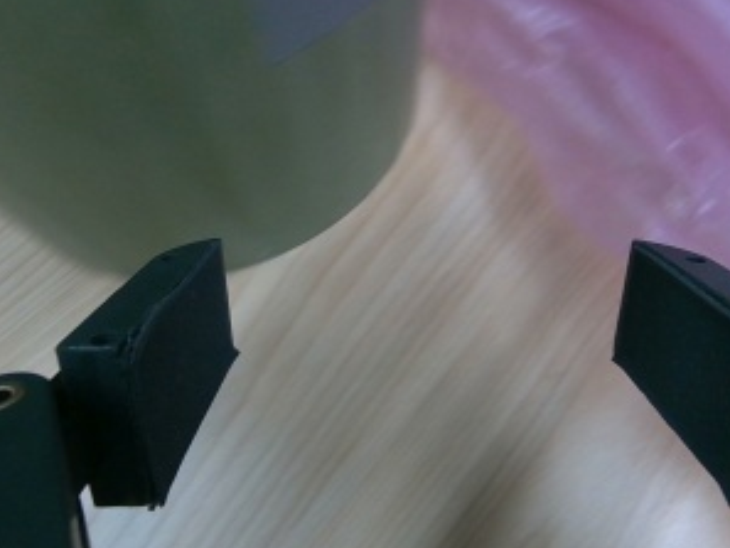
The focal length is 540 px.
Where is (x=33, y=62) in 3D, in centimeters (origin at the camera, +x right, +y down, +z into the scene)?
(-5.9, -3.8, 9.6)

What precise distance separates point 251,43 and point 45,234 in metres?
0.098

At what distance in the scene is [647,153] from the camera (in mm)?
182

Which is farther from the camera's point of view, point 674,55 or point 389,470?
point 674,55

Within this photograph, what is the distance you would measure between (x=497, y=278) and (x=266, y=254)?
0.073 m

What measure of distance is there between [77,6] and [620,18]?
0.208m

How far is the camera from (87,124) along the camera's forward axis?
0.110m

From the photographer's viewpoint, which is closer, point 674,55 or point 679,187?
point 679,187

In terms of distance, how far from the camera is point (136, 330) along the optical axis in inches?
2.82

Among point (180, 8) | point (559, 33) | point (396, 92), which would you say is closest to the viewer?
point (180, 8)

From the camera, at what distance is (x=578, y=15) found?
215 mm

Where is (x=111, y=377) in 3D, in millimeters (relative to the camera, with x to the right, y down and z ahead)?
(-32, 13, 69)

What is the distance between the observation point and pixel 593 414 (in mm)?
141

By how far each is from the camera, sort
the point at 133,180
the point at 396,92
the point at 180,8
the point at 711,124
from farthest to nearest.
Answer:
the point at 711,124 → the point at 396,92 → the point at 133,180 → the point at 180,8

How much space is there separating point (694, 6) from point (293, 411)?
225 millimetres

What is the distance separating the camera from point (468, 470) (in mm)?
138

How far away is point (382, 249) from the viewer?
173 millimetres

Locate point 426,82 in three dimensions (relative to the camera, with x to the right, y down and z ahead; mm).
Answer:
(24, -75, 207)

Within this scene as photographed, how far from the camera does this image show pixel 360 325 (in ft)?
0.528

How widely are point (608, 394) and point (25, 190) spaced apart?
0.158 metres

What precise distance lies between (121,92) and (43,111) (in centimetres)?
1.6

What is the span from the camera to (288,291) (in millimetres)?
169

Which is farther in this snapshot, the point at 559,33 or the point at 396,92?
the point at 559,33
